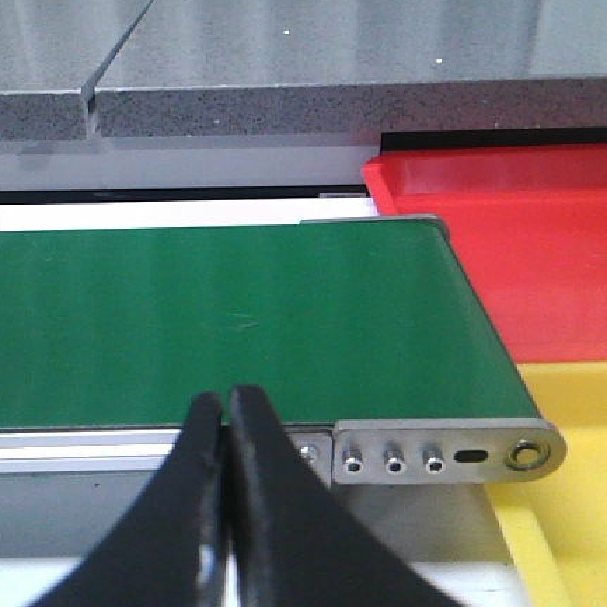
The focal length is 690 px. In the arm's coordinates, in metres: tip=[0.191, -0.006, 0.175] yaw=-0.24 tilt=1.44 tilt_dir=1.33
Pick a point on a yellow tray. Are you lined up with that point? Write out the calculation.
Yellow tray: at (588, 530)
Where the gripper would land if lowered vertically: below the image
Offset right in the image ≈ 0.143 m
Offset up in the image ≈ 0.111 m
Image right, in the arm's axes = (cos(yaw), sin(yaw)) = (cos(-0.24), sin(-0.24)) = (0.971, -0.238)
Image up, in the arm's axes = (-sin(yaw), cos(yaw)) = (0.238, 0.971)
Move = offset right × image right + offset up × image up = 0.143 × (0.971, -0.238) + 0.111 × (0.238, 0.971) = (0.165, 0.074) m
Target = tip + move = (0.191, -0.006) + (0.165, 0.074) = (0.356, 0.068) m
Distance to move = √(0.165² + 0.074²) = 0.181 m
Lined up (within 0.02 m)? 0.181 ≥ 0.02, so no
